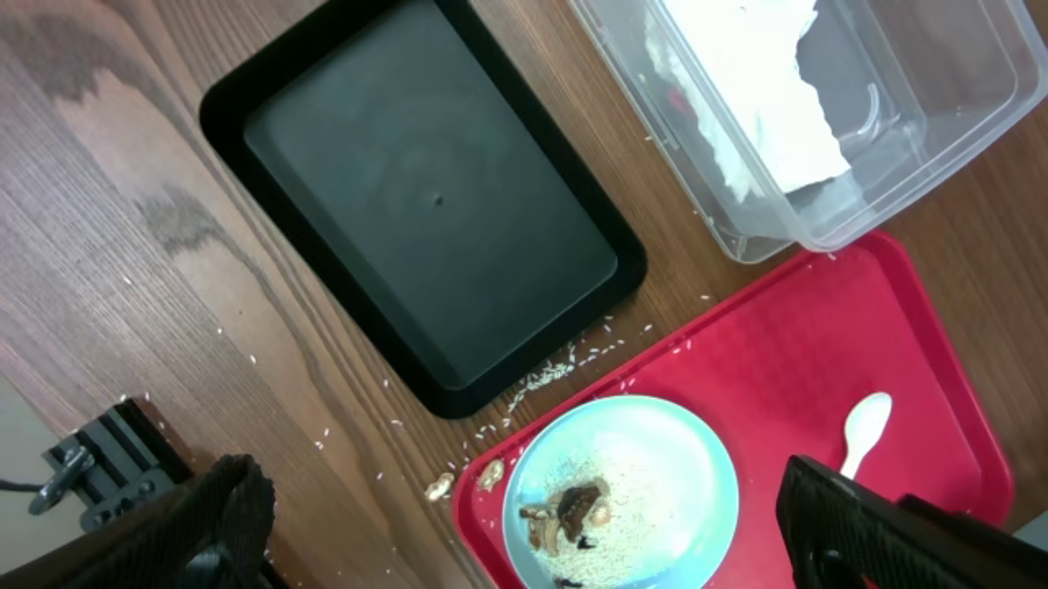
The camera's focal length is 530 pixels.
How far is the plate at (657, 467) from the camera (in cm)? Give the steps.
Physical size ≈ 18.7 cm
Edge pixels: (506, 492), (737, 492)
Size in pixels = 737 − 506 = 231 px
Distance from the camera = focal length × physical size / size in pixels = 530 × 18.7 / 231 = 42.9 cm
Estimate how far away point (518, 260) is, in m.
0.399
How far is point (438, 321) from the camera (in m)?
0.399
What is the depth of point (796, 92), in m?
0.391
